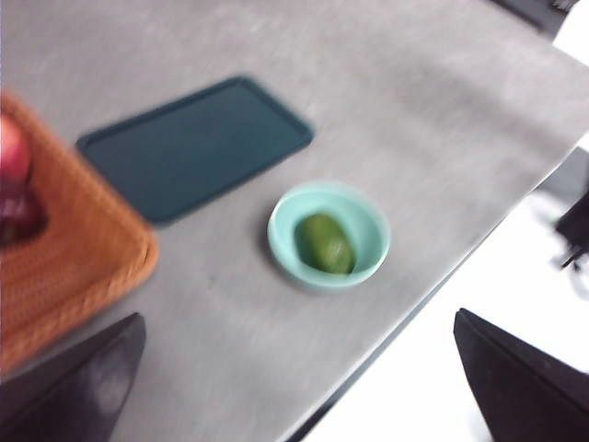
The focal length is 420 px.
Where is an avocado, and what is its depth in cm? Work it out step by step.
Position in the image: (327, 244)
Edge pixels: (298, 250), (350, 240)
Size in the image = √((350 - 298)² + (250 - 240)²) = 53 px
Physical size ≈ 5.6 cm
Depth = focal length · physical size / size in the image = 420 · 5.6 / 53 = 44.4 cm
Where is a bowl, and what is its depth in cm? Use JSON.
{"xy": [370, 224], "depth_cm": 45.1}
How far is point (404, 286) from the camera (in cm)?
45.6
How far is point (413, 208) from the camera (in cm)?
52.7
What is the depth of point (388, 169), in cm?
56.2
